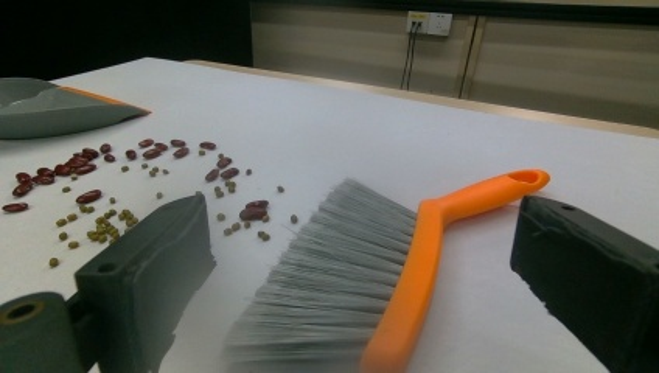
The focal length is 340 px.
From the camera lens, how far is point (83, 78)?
51.2 centimetres

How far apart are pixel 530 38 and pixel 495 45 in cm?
11.9

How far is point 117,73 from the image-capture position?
536 millimetres

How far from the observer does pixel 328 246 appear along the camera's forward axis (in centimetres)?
20.2

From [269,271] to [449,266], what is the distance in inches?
3.94

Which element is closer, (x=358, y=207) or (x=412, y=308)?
(x=412, y=308)

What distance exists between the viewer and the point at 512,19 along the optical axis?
1.229m

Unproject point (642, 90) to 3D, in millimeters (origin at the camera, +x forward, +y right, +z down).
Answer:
(1133, 1058, -320)

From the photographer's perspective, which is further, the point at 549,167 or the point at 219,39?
the point at 219,39

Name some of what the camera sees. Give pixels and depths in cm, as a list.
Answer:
- wall socket (429,22): 132.7 cm
- brush (342,264): 19.0 cm

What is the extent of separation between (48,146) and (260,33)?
1.548m

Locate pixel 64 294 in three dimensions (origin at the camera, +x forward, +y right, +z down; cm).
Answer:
(17.1, -13.5, 5.6)

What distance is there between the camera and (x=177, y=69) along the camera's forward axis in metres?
0.560

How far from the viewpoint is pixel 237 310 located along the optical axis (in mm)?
165

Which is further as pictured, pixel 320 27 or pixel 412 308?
pixel 320 27

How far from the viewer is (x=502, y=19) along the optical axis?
1.243m

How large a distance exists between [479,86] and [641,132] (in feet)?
3.551

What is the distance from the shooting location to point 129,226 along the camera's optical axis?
0.711 feet
